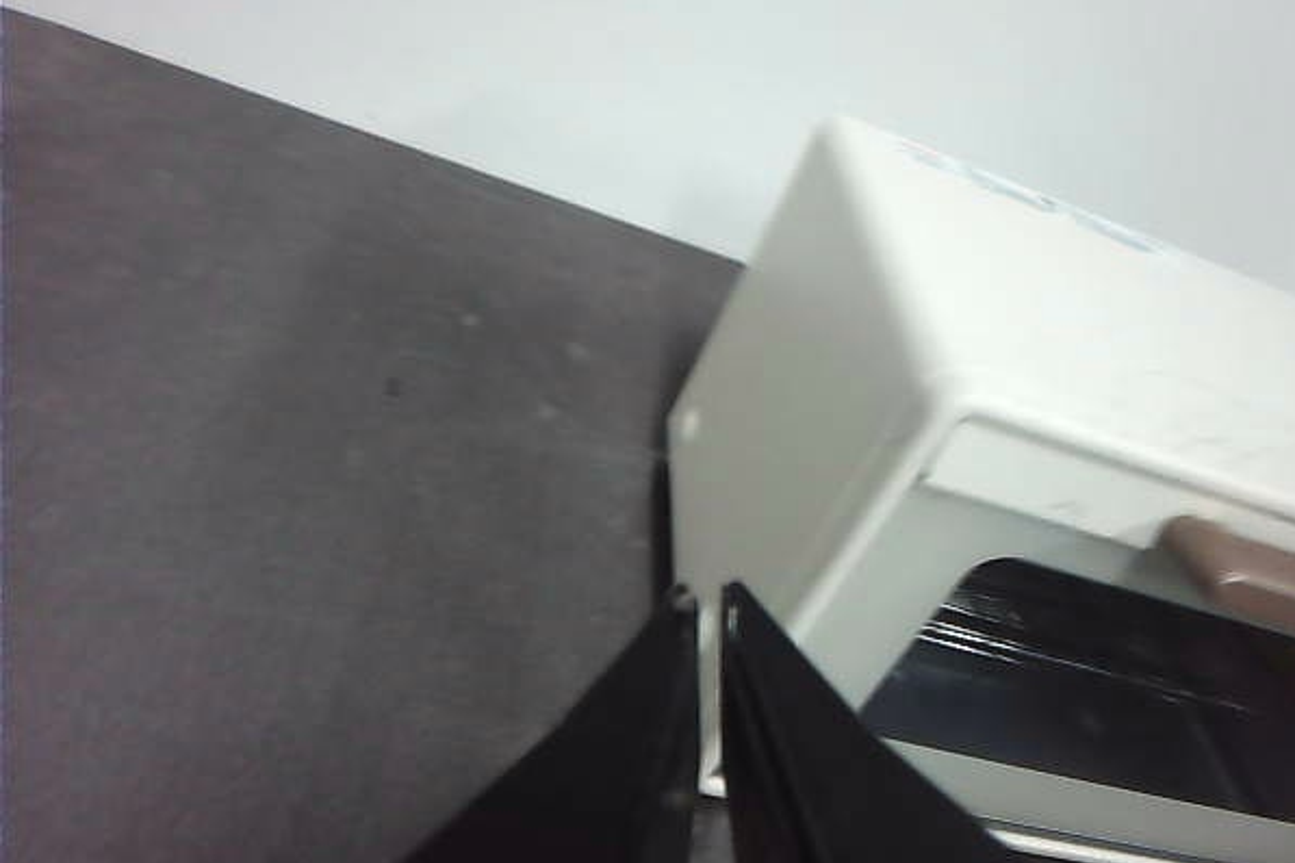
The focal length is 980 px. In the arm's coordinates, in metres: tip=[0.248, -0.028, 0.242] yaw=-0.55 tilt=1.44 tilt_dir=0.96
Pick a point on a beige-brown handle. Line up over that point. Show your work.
Beige-brown handle: at (1270, 584)
Spot straight below the gripper: below the image
Offset right in the image ≈ 0.166 m
Offset up in the image ≈ 0.106 m
Image right, in the arm's axes = (cos(yaw), sin(yaw)) = (cos(-0.55), sin(-0.55)) = (0.853, -0.523)
Image up, in the arm's axes = (-sin(yaw), cos(yaw)) = (0.523, 0.853)
Move = offset right × image right + offset up × image up = 0.166 × (0.853, -0.523) + 0.106 × (0.523, 0.853) = (0.197, 0.004) m
Target = tip + move = (0.248, -0.028) + (0.197, 0.004) = (0.445, -0.024) m
Length of the move = √(0.197² + 0.004²) = 0.197 m
Lined up before moving (within 0.02 m)? 0.197 ≥ 0.02, so no
